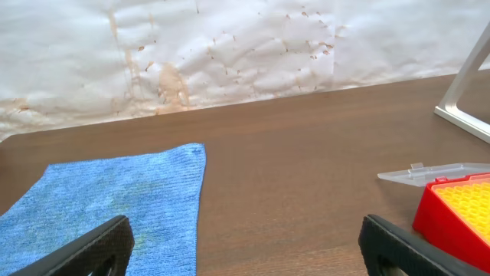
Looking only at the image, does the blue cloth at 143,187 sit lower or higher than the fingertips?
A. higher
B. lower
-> A.
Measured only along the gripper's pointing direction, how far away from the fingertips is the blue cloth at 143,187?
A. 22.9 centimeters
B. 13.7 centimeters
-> A.
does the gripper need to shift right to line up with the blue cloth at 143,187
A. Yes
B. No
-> B.
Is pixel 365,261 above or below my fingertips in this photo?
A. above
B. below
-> B.
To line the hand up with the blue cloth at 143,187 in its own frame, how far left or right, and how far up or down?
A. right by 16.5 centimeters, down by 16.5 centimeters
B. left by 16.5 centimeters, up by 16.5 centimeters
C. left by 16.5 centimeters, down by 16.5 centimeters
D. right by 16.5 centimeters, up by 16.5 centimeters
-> C.
